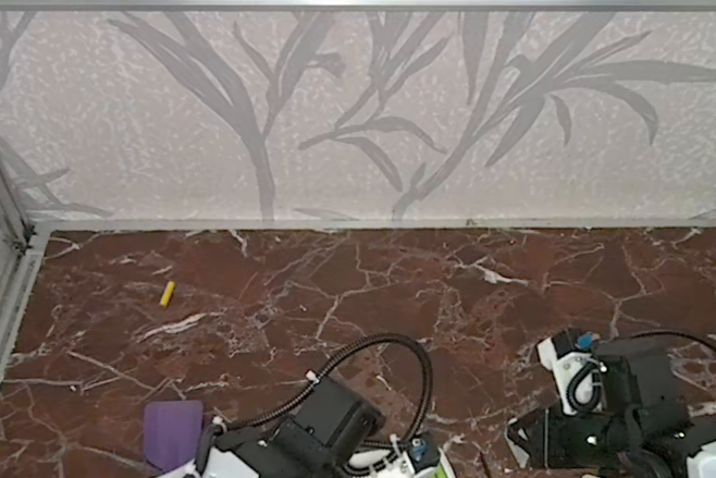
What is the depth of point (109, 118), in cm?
114.0
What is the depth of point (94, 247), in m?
1.234
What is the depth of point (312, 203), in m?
1.262
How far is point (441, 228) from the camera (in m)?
1.262
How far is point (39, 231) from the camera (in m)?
1.283
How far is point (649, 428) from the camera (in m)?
0.734
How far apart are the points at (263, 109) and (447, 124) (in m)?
0.265
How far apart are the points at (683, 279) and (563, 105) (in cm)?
31.8
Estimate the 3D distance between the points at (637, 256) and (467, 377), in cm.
35.5
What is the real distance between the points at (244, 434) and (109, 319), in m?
0.556
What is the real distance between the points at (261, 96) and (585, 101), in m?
0.455
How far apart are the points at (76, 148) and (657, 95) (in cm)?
83.8
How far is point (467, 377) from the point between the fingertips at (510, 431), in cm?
15.7
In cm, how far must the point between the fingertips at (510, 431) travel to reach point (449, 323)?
23.9
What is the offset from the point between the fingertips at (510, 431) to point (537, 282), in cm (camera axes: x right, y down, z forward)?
8.6, -17.7, 26.0
